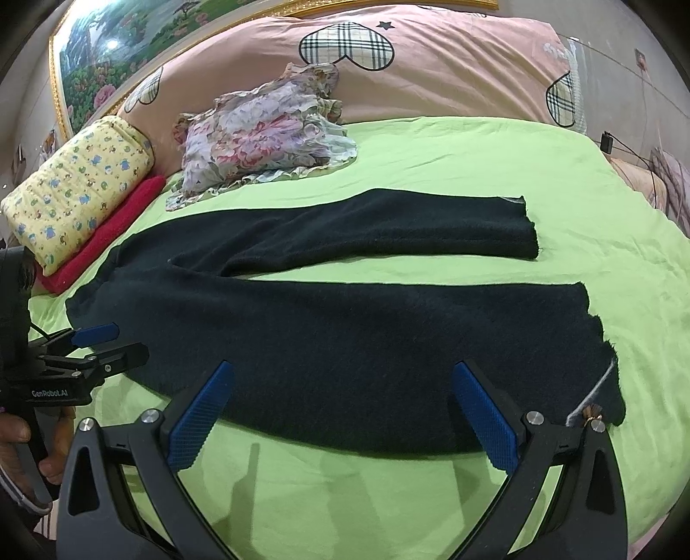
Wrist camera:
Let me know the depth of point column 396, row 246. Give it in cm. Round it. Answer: Estimated at 23 centimeters.
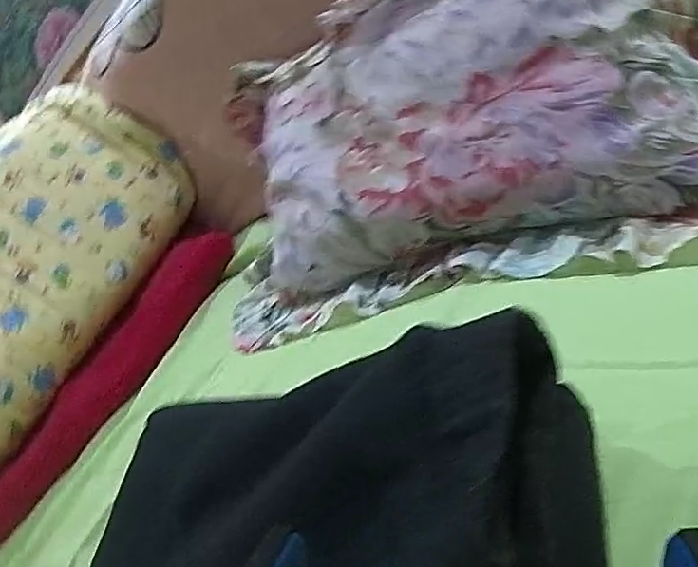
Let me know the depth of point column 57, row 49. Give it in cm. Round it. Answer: Estimated at 107 centimeters.
